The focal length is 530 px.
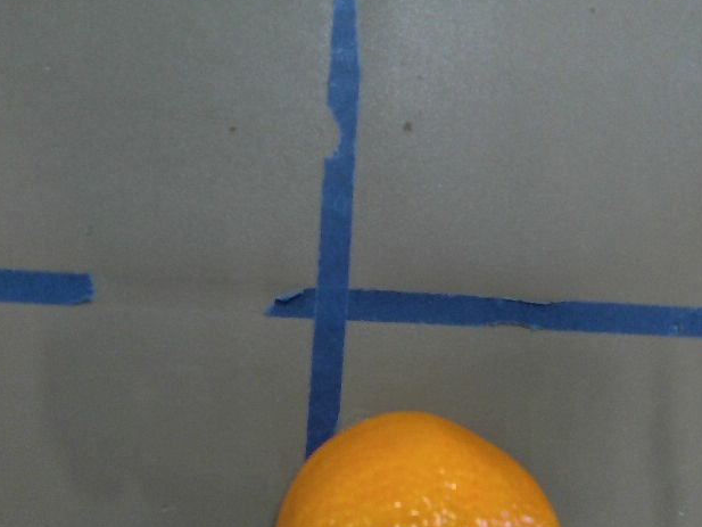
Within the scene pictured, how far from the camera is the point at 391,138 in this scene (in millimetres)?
166

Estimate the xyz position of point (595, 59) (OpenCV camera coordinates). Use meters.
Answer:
(0.080, -0.067, 0.172)

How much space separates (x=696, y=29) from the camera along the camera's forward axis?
175 mm

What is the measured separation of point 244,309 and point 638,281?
126mm

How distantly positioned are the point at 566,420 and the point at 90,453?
14.6 centimetres

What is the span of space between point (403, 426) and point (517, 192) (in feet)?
0.272

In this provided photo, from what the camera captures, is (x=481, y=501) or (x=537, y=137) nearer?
(x=481, y=501)

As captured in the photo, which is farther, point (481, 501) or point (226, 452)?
point (226, 452)

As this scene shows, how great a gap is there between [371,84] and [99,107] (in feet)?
0.275

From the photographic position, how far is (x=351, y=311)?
163 millimetres

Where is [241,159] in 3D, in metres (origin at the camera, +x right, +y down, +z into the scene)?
(-0.034, -0.032, 0.163)

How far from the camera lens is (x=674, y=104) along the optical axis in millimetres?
173

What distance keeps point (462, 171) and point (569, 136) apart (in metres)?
0.037

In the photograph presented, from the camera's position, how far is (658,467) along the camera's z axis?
167 mm

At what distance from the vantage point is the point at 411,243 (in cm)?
16.5

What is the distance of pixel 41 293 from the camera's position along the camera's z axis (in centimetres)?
15.7

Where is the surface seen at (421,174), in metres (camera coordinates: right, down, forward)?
(0.022, -0.028, 0.166)

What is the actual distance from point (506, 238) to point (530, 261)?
0.011 m

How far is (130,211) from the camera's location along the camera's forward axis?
0.160 meters

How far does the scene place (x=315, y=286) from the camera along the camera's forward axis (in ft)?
0.533

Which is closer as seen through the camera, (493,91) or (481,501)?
(481,501)
